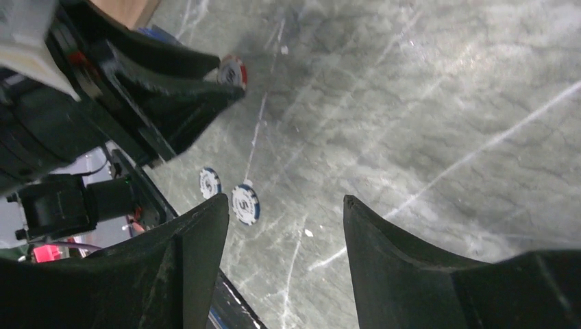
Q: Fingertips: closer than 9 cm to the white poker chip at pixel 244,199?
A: no
